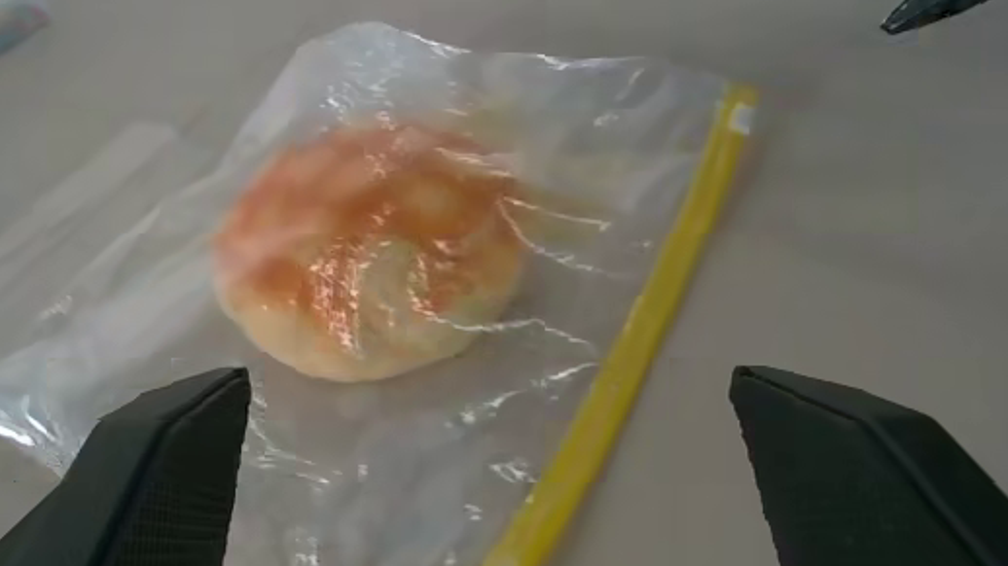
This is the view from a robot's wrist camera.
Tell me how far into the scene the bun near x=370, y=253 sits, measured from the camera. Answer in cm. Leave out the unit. 20.8
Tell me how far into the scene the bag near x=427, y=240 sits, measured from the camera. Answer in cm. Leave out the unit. 20.8
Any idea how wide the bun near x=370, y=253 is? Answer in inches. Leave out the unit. 3.6
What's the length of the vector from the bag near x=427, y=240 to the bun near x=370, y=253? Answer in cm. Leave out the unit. 1.6
